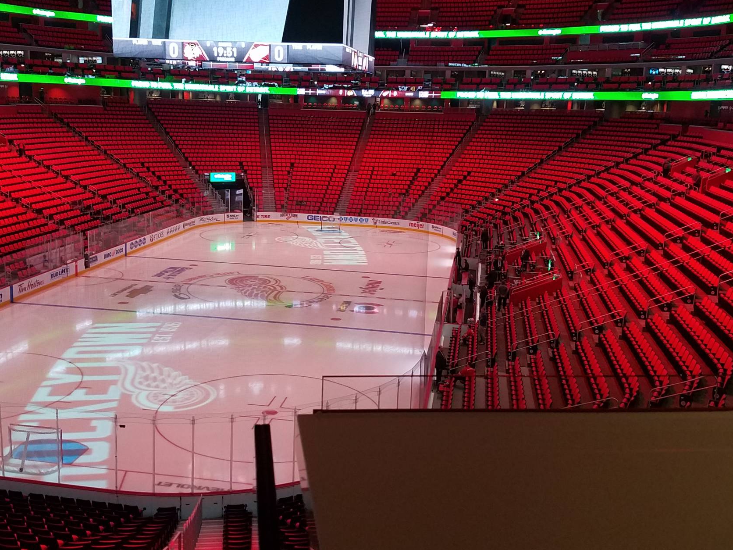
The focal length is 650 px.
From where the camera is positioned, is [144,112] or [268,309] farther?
[144,112]

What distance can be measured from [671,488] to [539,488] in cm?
41

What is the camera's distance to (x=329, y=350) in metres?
14.4

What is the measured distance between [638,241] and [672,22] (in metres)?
19.9

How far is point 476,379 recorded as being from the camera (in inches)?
328

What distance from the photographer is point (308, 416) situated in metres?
2.51

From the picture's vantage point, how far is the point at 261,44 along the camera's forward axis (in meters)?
15.3

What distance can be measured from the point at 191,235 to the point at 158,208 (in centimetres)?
215

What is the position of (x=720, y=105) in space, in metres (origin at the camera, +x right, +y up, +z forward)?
(15.97, 7.69, 30.02)

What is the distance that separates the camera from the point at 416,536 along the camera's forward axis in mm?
1911

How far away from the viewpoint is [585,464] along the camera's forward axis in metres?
2.20

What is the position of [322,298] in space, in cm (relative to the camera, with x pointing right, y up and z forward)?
(-127, -65, 1878)

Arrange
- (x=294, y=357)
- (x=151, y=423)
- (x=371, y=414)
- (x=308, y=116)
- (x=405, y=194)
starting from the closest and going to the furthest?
(x=371, y=414) < (x=151, y=423) < (x=294, y=357) < (x=405, y=194) < (x=308, y=116)

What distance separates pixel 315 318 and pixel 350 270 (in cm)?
559

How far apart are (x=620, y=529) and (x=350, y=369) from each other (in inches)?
454

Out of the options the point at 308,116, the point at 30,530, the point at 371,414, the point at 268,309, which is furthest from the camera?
the point at 308,116

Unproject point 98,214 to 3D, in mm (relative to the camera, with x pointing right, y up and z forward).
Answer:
(-10384, 2353, 24747)

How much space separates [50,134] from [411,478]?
105 ft

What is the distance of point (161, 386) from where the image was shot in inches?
481

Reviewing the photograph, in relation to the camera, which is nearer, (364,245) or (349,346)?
(349,346)

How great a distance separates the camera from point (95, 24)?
121 feet

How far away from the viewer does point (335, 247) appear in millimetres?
26039

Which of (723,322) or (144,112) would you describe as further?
(144,112)
